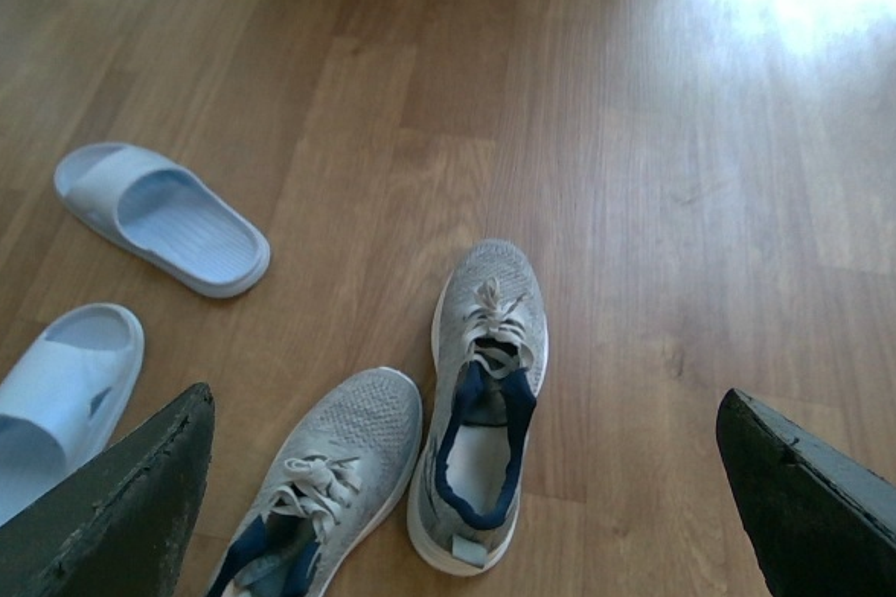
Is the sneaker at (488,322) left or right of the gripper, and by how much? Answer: 4.6 centimeters to the right, more or less.
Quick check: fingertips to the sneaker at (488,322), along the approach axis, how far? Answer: Something like 30.6 centimeters.
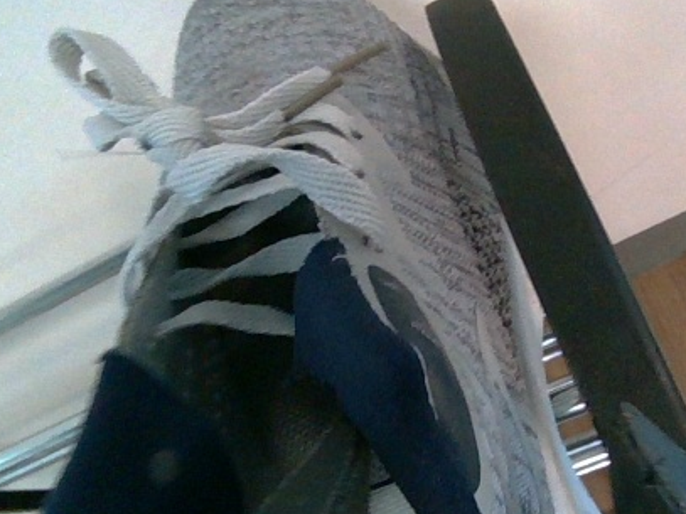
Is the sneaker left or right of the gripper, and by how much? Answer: 2.4 centimeters to the left, more or less.
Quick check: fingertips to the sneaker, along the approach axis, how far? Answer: Something like 1.2 centimeters.
